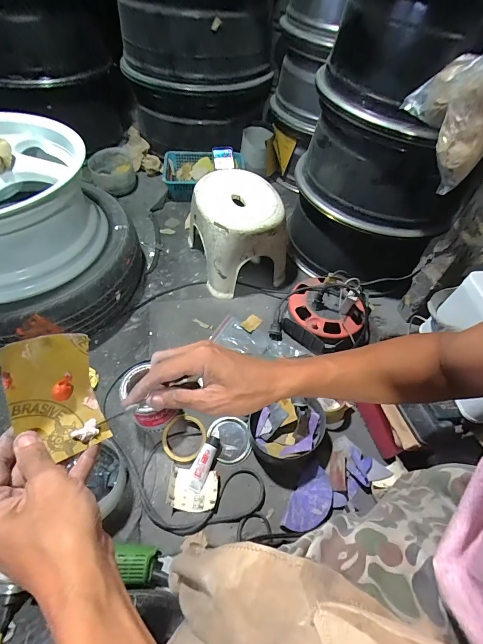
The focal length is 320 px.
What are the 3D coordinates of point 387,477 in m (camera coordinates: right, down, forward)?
(0.305, 0.325, 0.667)

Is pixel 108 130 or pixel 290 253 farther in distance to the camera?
pixel 108 130

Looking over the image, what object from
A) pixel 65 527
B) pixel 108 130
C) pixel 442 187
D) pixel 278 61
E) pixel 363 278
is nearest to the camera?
pixel 65 527

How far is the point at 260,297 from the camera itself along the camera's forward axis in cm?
95.1

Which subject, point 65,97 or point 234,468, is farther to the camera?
point 65,97

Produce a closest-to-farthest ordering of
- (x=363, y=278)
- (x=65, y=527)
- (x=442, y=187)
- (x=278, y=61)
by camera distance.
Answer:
(x=65, y=527), (x=442, y=187), (x=363, y=278), (x=278, y=61)

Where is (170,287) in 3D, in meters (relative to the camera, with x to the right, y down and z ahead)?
(-0.214, -0.104, 0.960)

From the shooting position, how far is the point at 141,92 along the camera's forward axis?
121.0 cm

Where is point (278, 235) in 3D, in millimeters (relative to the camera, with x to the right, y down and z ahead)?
(97, -229, 846)

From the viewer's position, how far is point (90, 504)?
0.216 meters

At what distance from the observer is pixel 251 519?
2.023ft

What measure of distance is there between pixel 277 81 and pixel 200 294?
90.2cm

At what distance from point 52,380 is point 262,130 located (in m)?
1.306

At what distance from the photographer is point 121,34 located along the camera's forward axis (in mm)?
1128

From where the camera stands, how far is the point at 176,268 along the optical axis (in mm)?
1002

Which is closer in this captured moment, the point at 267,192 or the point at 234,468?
the point at 234,468

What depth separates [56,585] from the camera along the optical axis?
180 millimetres

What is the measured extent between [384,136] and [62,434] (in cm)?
77.7

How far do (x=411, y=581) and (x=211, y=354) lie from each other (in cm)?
24.6

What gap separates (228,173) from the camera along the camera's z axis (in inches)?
35.35

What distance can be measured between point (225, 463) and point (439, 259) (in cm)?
63.2

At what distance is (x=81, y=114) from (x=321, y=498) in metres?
1.534

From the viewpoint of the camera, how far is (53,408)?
0.933ft
